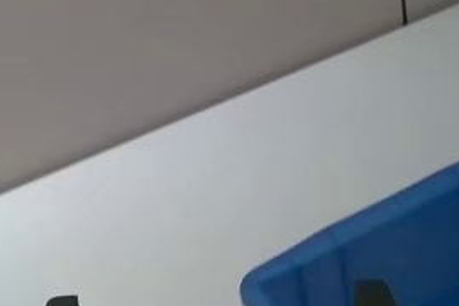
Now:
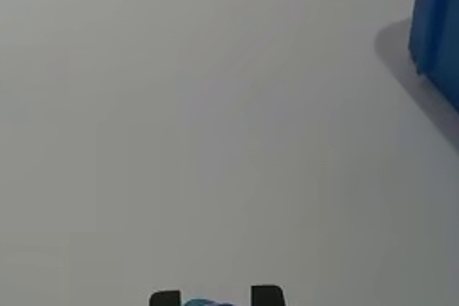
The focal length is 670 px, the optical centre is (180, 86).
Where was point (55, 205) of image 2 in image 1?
out of view
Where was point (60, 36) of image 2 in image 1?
out of view
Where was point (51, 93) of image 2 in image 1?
out of view
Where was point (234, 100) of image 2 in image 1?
out of view
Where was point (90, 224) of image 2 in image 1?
out of view
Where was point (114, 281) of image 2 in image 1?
out of view
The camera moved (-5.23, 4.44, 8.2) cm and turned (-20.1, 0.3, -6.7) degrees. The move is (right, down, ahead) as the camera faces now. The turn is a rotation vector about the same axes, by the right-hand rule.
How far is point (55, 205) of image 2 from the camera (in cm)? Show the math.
In image 1: out of view, so can't triangulate
Estimated depth ≈ 23.5 cm
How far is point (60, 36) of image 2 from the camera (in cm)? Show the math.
In image 1: out of view, so can't triangulate
Estimated depth ≈ 29.3 cm
